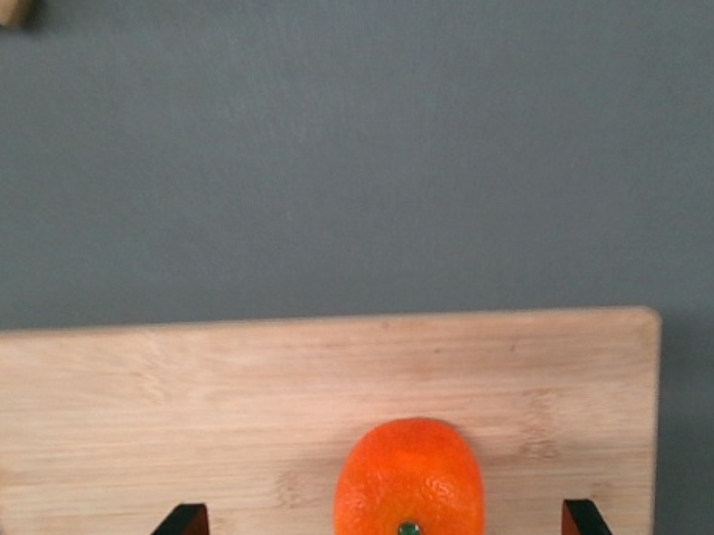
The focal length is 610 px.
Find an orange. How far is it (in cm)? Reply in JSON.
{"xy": [409, 492], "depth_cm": 24.5}
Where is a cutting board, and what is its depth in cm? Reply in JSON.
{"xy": [108, 426], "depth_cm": 29.0}
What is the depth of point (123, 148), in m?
0.277
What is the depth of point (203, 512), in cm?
14.8
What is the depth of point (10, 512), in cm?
29.8
